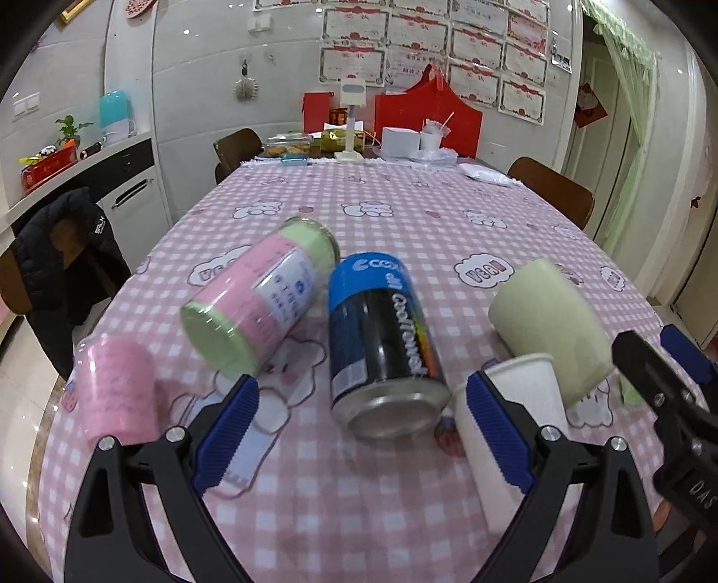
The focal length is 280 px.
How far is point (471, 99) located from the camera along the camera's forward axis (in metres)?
0.930

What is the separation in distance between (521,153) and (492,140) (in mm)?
193

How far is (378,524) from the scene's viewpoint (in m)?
0.116

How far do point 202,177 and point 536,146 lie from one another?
5.551 ft

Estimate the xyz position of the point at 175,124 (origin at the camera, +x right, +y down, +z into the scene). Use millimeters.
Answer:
(-870, -824, 886)

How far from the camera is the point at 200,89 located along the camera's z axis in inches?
31.55

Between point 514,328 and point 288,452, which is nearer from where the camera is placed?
point 288,452

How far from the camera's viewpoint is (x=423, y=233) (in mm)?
368

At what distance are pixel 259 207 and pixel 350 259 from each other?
281 mm

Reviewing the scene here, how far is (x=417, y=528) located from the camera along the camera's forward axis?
0.113m

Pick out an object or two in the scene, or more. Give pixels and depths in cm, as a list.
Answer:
- glossy blue can (382,345): 13.6 cm
- pink checked tablecloth (449,233): 37.5 cm

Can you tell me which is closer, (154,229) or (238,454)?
(238,454)

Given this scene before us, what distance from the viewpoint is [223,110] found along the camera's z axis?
0.895 meters

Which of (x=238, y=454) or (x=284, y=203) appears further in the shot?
(x=284, y=203)

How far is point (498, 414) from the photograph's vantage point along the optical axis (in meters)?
0.082

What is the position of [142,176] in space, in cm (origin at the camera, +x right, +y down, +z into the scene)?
(-102.3, -58.4, 90.0)

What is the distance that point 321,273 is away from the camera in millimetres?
218

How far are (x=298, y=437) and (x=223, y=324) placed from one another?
0.271 feet
